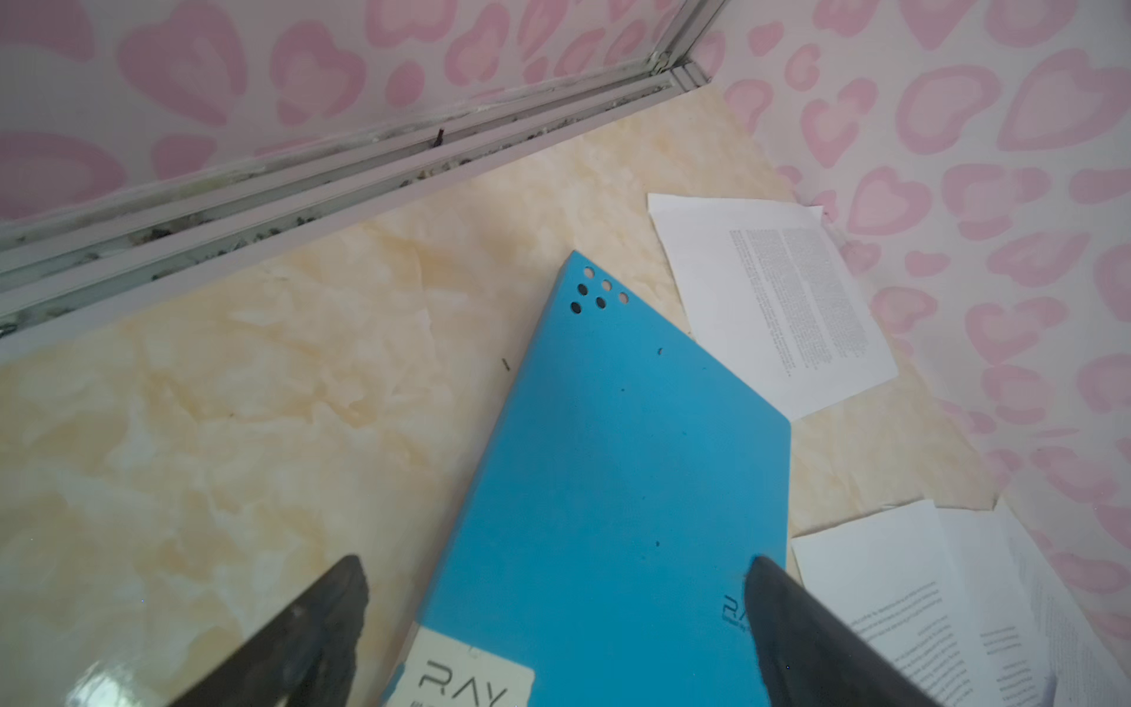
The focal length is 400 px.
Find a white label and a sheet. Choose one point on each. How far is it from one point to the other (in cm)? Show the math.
White label: at (453, 673), depth ≈ 16.8 cm
Sheet: at (775, 307), depth ≈ 38.0 cm
Difference across the image ≈ 30.7 cm
Depth difference = 38.0 - 16.8 = 21.2 cm
Straight-line distance = √(difference across the image² + depth difference²) = √(30.7² + 21.2²) = 37.3 cm
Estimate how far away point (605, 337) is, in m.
0.261
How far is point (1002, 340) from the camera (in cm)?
43.3
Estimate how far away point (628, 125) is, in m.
0.372
